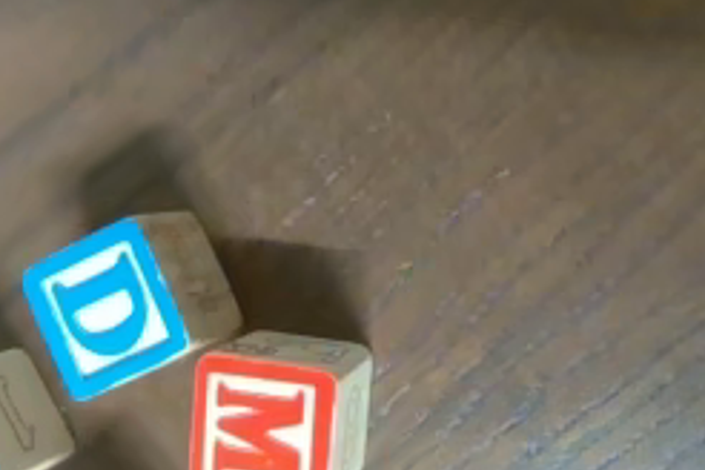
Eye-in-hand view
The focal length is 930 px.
Input: which way should the blue-faced cube at pixel (133,302) move sideways to be horizontally centered in the image? one word please.
Output: right
Input: Is the blue-faced cube at pixel (133,302) narrow enough relative to a 2 cm gripper opening?
Output: nope
